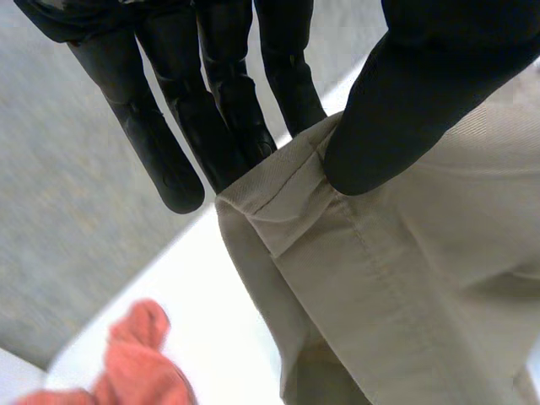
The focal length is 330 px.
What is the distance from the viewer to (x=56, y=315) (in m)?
0.632

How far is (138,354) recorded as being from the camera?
394mm

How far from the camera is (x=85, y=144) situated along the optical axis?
23.65 inches

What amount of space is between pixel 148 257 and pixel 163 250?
34mm

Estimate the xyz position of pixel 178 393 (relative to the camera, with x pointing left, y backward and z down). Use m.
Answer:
(0.088, -0.314, 0.180)

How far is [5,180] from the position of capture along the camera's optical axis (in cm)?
55.9

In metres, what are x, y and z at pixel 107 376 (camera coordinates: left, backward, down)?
(0.195, -0.392, 0.205)

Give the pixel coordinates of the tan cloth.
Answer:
(405, 288)

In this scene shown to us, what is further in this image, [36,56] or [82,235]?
[82,235]

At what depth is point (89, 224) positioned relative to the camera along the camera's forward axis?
2.062 ft

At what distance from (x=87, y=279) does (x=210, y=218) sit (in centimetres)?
26.8

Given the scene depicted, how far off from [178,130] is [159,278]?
292 millimetres

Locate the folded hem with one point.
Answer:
[278, 203]

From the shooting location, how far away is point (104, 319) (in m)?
0.632

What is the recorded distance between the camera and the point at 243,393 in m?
0.301

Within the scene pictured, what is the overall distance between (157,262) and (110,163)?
0.215m

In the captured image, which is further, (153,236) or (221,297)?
(153,236)

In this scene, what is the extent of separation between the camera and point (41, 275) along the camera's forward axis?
60.9cm

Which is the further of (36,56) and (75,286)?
(75,286)
